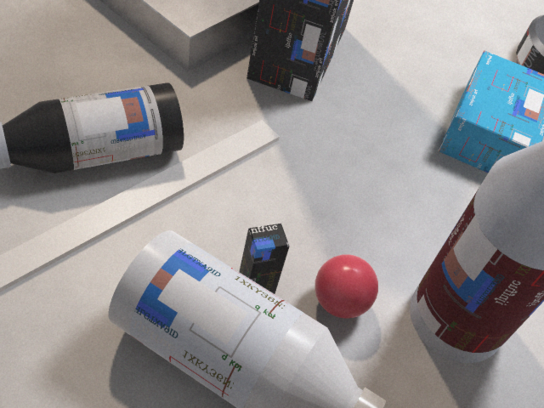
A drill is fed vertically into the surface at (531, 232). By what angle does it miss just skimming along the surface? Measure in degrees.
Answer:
27
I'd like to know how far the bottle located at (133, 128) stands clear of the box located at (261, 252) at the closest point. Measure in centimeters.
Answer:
10.4
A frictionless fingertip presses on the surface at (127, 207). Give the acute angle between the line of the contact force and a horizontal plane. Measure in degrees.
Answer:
90
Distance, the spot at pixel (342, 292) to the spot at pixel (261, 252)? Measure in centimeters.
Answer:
5.8
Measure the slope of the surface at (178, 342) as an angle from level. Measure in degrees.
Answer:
62
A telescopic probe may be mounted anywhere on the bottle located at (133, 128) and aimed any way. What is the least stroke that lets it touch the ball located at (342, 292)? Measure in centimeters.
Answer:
13.2
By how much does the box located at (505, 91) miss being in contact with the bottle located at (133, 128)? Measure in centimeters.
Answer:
20.3
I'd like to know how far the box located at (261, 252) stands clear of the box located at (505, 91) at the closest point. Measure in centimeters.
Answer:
18.7
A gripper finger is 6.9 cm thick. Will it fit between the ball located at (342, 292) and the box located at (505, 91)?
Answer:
Yes
